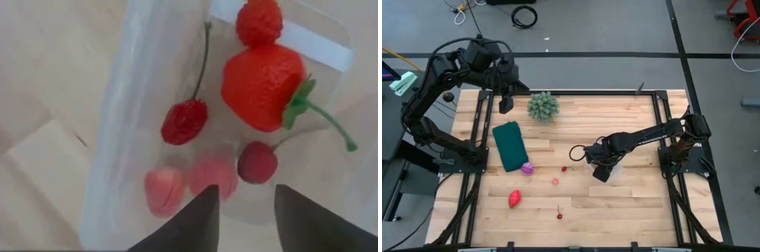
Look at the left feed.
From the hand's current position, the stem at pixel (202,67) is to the left.
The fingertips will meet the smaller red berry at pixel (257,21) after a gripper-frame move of zero centimetres right, seven centimetres up and four centimetres forward.
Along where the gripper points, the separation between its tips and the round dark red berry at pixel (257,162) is four centimetres.
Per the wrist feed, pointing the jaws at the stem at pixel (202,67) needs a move up.
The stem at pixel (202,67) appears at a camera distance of fifteen centimetres.
